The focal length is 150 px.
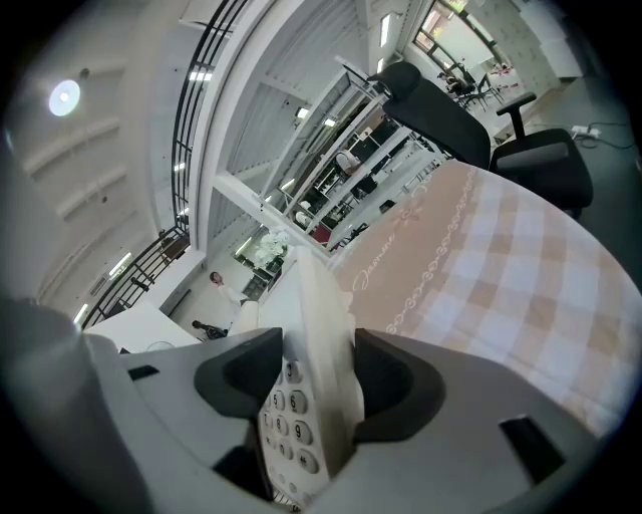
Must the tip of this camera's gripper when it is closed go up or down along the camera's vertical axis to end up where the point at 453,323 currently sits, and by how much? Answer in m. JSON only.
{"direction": "down", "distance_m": 0.027}

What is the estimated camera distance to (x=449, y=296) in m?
0.156

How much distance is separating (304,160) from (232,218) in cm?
332.0

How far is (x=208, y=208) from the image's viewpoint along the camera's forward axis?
2.276 meters

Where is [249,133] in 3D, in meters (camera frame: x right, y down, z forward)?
(-1.200, -2.077, 2.043)

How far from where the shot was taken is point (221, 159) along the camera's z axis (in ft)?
5.460

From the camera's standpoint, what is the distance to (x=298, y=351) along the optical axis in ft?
0.278

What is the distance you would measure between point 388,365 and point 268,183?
6.995 ft

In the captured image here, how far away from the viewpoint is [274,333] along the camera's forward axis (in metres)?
0.087

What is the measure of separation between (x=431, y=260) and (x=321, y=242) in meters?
2.250

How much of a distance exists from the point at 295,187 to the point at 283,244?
535.2cm

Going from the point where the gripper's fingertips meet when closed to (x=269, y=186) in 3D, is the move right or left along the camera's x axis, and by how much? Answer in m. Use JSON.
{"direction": "left", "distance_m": 0.669}

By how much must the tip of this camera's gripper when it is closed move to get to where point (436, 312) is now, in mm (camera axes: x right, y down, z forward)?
(157, 21, 52)

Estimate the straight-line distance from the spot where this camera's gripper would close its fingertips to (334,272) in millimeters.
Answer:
414

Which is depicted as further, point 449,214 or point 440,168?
point 440,168

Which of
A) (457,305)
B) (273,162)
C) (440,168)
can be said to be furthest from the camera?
(273,162)

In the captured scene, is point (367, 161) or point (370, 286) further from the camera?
point (367, 161)

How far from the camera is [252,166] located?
3050 millimetres

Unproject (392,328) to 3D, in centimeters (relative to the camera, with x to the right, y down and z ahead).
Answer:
(11.0, 11.2, 20.2)

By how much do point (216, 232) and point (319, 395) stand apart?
460.0cm

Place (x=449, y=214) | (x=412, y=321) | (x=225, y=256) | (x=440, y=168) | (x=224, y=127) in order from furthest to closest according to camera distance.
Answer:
(x=225, y=256), (x=224, y=127), (x=440, y=168), (x=449, y=214), (x=412, y=321)

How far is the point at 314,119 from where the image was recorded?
1.407 metres

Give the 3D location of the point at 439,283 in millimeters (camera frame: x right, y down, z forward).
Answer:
(169, 41, 179)

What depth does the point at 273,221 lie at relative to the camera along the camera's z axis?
6.849 feet

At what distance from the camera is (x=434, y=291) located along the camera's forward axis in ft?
0.588

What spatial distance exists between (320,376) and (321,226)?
2.621 metres

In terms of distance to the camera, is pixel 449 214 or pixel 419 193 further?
pixel 419 193
